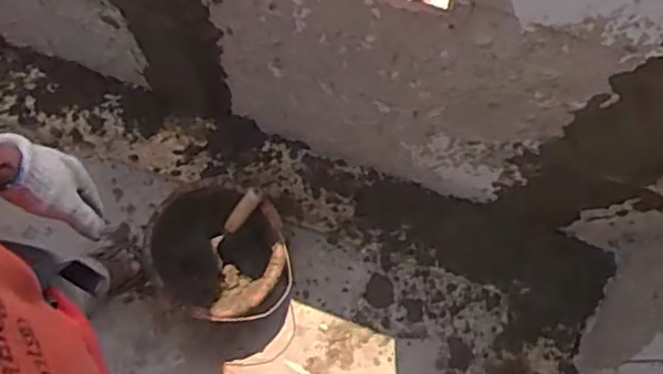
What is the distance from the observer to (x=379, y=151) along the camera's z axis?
4.711 feet

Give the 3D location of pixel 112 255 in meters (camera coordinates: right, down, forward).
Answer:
(-0.474, 0.147, 1.477)

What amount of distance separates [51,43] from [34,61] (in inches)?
3.58

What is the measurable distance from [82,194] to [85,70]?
92.1cm

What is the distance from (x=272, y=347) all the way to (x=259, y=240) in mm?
233

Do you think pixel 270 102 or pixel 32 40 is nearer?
pixel 270 102

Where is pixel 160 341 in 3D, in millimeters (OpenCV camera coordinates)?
(-362, 326, 1446)

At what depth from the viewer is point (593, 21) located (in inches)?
31.18

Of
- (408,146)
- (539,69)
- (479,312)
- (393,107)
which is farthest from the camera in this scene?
(479,312)

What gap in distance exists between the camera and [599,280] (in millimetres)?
1446

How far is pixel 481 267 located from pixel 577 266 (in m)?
0.198

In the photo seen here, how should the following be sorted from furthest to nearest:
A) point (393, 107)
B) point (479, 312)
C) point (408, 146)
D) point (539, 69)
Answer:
1. point (479, 312)
2. point (408, 146)
3. point (393, 107)
4. point (539, 69)

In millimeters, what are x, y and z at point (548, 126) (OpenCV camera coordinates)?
(338, -94, 1063)

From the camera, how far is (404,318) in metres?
1.501

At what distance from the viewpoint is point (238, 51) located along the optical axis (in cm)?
121.7

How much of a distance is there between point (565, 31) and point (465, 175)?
59.5 centimetres

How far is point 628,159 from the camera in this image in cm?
105.8

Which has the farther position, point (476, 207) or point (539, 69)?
point (476, 207)

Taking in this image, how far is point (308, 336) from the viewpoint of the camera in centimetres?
147.9

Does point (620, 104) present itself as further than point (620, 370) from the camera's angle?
No

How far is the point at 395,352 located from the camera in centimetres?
148.8

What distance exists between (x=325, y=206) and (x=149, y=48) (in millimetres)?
499

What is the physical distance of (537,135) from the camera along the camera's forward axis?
1.107m
